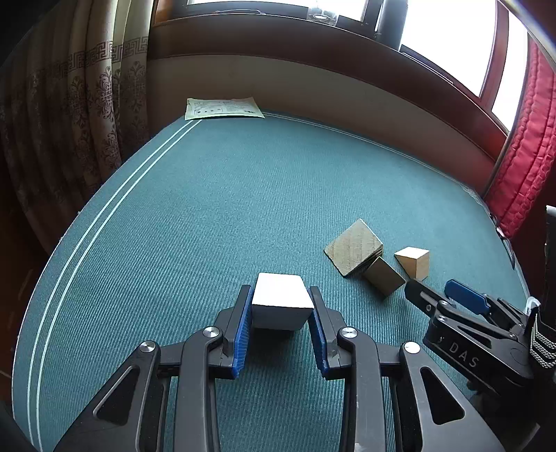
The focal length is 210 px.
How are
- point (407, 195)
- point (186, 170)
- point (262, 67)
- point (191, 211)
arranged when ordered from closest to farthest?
point (191, 211) < point (186, 170) < point (407, 195) < point (262, 67)

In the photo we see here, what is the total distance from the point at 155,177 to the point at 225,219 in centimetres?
10.4

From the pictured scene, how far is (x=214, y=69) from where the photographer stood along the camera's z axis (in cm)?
37.5

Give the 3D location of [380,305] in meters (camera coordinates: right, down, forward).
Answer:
(0.082, 0.057, 0.151)

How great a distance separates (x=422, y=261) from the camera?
17.2 cm

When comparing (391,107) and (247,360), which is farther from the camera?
(391,107)

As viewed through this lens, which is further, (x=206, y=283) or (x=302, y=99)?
(x=302, y=99)

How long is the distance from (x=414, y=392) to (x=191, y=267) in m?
0.149

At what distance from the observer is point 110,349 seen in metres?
0.090

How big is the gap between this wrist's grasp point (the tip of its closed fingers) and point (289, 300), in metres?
0.030

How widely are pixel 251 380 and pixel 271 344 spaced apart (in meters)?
0.027

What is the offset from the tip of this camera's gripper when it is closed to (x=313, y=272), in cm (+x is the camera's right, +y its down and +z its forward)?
(2.8, -0.6, 3.2)

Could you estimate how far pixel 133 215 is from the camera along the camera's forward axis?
0.163 meters

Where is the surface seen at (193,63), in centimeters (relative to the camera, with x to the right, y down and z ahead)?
(-20.3, -41.1, 36.1)

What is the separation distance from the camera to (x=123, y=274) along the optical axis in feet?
0.416

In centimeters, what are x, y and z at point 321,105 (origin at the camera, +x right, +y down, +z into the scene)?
(10.0, -29.5, 41.9)

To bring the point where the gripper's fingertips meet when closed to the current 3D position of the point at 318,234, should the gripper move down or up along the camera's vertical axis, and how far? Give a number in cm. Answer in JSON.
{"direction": "up", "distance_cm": 3.5}

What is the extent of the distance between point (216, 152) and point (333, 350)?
0.254 meters

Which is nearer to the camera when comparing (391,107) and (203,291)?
(203,291)

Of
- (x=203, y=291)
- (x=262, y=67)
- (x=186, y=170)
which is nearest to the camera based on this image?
(x=203, y=291)

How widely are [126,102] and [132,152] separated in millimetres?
152

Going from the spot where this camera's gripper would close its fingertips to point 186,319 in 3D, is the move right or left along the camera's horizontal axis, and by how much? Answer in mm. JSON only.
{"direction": "left", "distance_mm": 58}

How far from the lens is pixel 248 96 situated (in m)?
0.420

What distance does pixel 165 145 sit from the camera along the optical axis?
9.69 inches

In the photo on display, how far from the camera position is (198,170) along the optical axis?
0.220 metres

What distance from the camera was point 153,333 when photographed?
0.108 m

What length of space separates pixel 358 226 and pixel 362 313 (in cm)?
6.9
